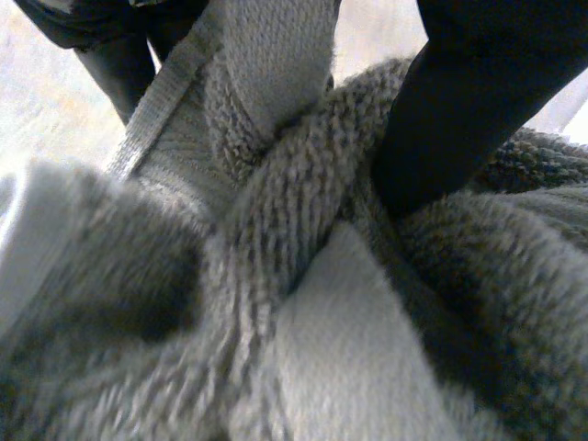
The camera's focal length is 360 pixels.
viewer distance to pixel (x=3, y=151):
52 centimetres
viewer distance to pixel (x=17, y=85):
51 centimetres
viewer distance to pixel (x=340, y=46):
53 centimetres
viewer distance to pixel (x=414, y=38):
53 centimetres
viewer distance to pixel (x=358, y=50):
53 centimetres
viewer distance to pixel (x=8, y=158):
52 centimetres
